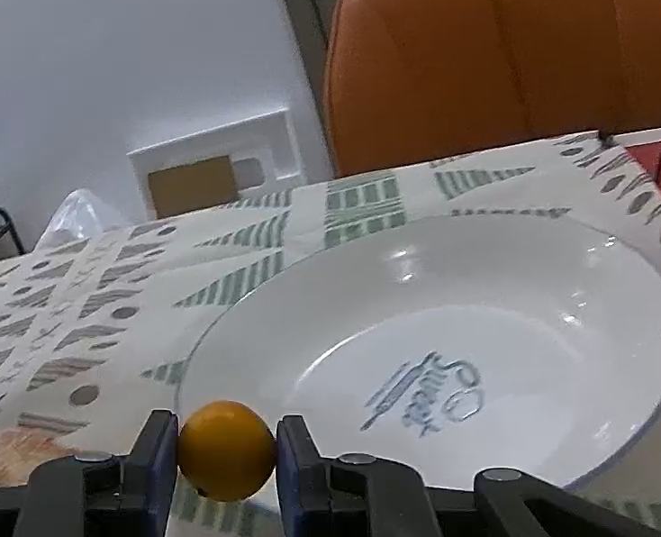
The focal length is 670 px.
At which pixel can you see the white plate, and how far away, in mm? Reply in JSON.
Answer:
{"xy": [529, 304], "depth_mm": 309}

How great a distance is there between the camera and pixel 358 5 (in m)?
0.74

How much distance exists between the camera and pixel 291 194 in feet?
1.85

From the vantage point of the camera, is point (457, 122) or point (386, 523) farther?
point (457, 122)

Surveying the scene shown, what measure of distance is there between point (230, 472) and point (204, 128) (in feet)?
5.72

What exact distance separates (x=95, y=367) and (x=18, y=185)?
1755mm

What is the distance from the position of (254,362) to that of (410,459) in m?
0.09

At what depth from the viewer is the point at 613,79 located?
0.74 m

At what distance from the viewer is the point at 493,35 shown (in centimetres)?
76.4

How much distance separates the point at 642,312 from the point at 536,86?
0.59 m

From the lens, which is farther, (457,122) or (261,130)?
(261,130)

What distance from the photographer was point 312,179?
1825mm

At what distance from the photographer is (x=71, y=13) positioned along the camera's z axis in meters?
1.66

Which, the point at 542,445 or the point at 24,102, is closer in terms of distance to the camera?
the point at 542,445

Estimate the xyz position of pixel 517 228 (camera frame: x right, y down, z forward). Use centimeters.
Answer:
(9.4, -2.0, 32.7)

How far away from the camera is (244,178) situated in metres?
1.81

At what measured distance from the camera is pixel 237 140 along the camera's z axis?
1768 millimetres

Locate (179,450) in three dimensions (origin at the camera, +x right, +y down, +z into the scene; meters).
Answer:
(-0.028, 0.035, 0.124)

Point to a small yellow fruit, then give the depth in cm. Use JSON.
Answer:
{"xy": [224, 450], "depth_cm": 12.4}
